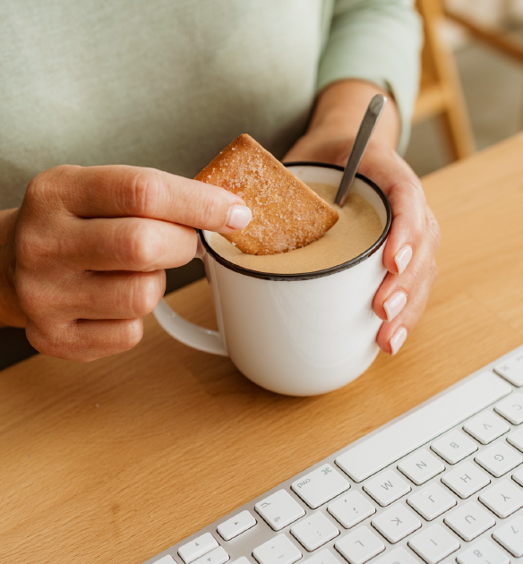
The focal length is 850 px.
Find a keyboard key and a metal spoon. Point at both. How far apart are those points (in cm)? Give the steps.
Keyboard key: at (422, 426), depth ≈ 39.7 cm
Metal spoon: at (360, 146), depth ≈ 41.7 cm
Gap in the image plane ≈ 13.6 cm
Depth gap = 41.7 − 39.7 = 2.0 cm
Total distance = √(gap in the image plane² + depth gap²) = √(13.6² + 2.0²) = 13.7 cm
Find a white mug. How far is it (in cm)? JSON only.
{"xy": [294, 310], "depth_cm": 37.3}
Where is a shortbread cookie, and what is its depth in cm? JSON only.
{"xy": [268, 199], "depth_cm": 38.9}
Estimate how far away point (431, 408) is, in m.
0.406
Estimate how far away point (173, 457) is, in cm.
40.5
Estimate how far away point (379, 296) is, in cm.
39.2
